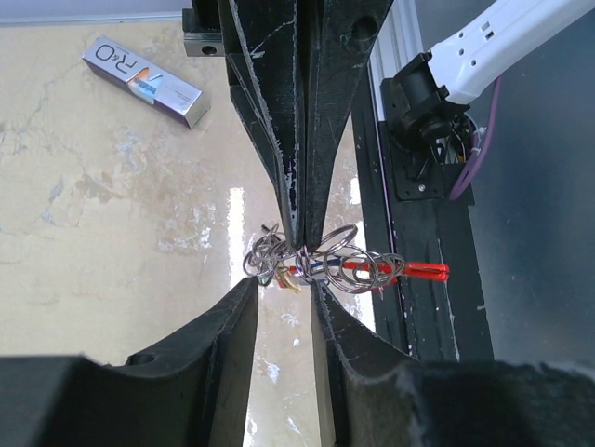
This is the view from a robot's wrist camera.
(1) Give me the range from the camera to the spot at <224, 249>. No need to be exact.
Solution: Its depth is about 20 inches.
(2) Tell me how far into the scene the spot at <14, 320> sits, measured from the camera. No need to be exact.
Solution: 19 inches from the camera.
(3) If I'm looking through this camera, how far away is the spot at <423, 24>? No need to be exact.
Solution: I'd estimate 24 inches.
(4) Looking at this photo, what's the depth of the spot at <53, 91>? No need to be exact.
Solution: 22 inches.
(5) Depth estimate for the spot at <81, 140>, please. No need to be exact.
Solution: Depth: 21 inches.
